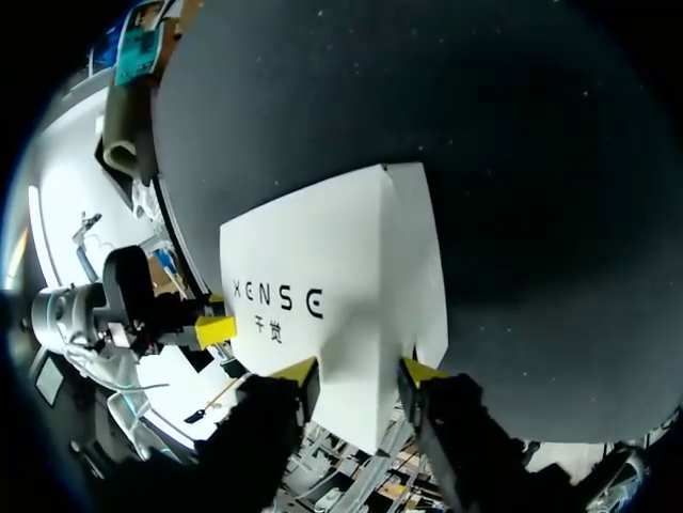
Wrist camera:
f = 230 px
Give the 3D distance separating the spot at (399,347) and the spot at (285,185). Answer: 0.159 m.
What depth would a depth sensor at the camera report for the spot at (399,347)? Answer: 0.104 m.
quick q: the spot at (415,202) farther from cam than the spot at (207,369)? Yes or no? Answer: No.
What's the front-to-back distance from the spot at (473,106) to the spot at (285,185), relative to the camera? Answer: 0.103 m.
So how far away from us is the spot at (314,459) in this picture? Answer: 2.864 m.
